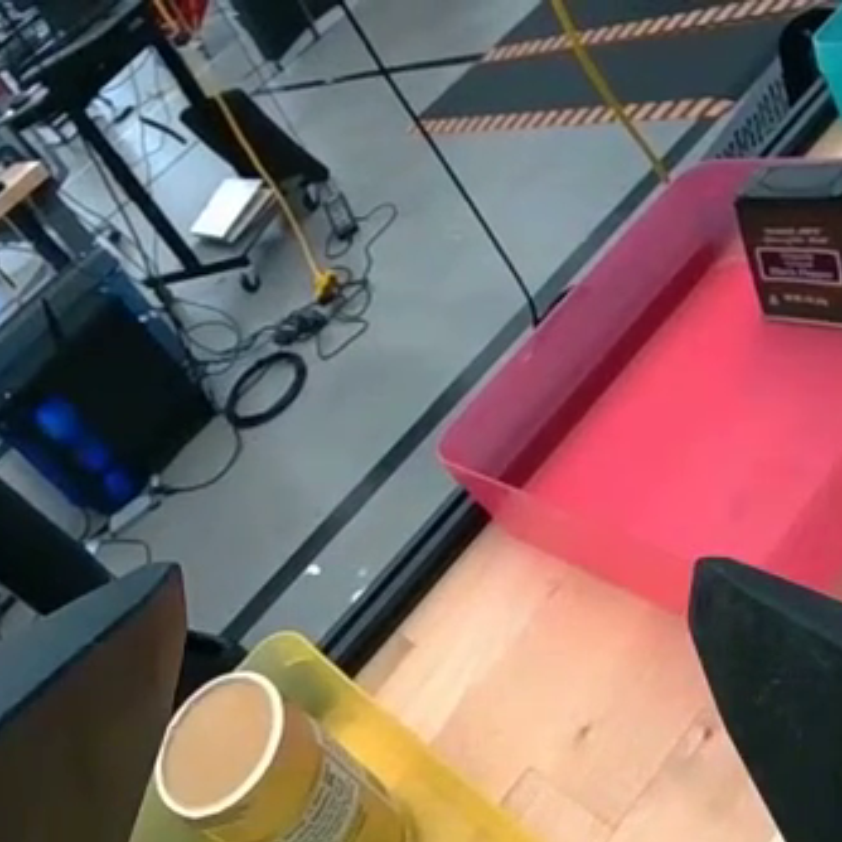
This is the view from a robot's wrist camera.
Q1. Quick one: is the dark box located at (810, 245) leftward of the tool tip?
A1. no

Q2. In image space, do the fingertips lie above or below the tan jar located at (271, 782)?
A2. above

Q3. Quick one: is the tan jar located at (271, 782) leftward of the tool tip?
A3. yes

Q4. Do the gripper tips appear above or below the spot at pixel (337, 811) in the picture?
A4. above

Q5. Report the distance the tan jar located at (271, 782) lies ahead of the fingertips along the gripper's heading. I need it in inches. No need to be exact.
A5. around 5 inches

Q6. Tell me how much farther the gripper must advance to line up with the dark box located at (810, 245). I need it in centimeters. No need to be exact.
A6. around 33 centimeters

